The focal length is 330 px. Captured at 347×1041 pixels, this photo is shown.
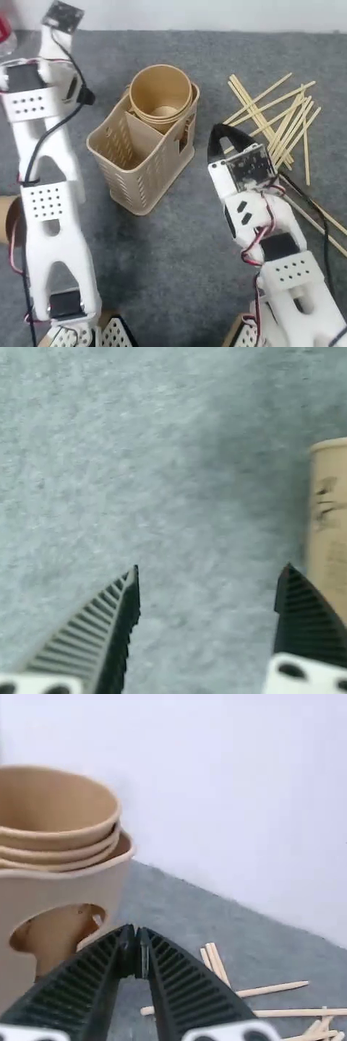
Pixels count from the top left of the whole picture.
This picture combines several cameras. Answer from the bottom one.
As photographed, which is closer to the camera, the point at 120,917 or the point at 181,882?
the point at 120,917

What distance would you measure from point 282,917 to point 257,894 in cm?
4.9

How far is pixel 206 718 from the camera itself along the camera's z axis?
390 millimetres

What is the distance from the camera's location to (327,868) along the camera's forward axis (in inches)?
16.90

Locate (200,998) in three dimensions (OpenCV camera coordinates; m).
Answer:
(0.007, 0.036, 0.092)

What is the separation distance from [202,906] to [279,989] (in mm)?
137

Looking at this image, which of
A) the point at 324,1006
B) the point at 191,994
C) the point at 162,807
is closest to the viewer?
the point at 191,994

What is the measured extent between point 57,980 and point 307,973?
35.5cm

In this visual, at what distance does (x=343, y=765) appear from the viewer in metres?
0.38

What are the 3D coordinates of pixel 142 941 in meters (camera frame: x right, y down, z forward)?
(-0.012, 0.027, 0.121)

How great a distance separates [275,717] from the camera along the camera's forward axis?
1.221 ft

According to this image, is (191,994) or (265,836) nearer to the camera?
(191,994)

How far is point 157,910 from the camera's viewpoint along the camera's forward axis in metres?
0.40

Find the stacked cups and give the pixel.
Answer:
(37, 810)

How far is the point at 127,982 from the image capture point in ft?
0.98

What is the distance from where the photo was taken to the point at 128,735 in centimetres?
42.0

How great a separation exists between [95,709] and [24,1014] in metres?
0.42

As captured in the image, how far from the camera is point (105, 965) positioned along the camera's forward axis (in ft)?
0.35
